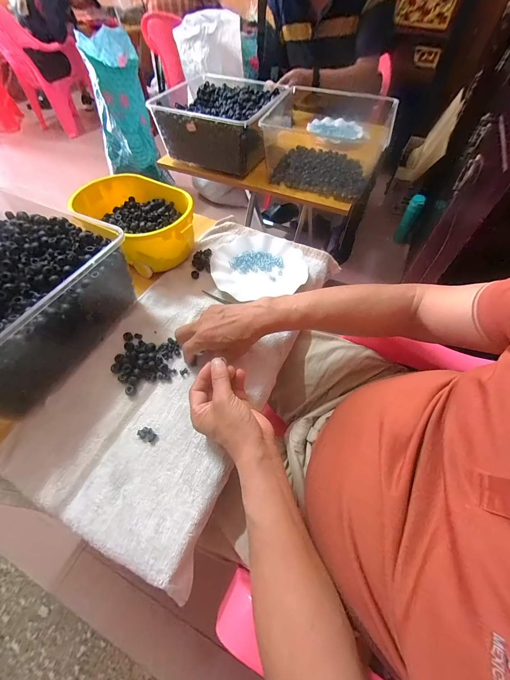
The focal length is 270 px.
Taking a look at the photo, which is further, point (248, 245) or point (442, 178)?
point (442, 178)

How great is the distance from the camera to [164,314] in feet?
1.593

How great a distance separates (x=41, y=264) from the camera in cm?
39.8

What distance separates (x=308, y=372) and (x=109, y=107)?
1481 millimetres

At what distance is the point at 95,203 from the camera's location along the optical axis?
1.834 ft

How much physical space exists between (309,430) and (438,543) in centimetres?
22.9

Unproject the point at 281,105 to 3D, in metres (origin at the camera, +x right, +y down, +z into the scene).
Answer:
(0.095, -0.841, 0.963)

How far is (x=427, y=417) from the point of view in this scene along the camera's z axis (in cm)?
26.7

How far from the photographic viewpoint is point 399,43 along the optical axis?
1.234 m

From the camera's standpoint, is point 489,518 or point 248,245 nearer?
point 489,518

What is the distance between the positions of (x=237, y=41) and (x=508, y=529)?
1.613m

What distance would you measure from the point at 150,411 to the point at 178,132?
0.749 m

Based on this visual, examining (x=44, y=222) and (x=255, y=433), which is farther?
(x=44, y=222)

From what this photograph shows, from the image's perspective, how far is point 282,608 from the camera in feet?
0.765

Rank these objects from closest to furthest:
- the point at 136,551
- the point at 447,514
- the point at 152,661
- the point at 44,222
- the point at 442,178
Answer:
1. the point at 447,514
2. the point at 136,551
3. the point at 44,222
4. the point at 152,661
5. the point at 442,178

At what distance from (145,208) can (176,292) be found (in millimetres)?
190

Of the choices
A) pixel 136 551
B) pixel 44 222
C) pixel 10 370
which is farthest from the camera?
pixel 44 222

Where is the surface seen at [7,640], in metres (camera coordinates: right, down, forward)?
(-0.572, 0.695, 0.620)

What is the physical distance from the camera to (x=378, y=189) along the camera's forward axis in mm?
1551

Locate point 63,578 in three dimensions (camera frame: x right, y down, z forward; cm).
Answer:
(-49.3, 61.6, 69.3)

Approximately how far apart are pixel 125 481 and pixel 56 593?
2.096ft

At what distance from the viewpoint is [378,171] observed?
147.0 centimetres

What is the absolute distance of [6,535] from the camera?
0.733 m
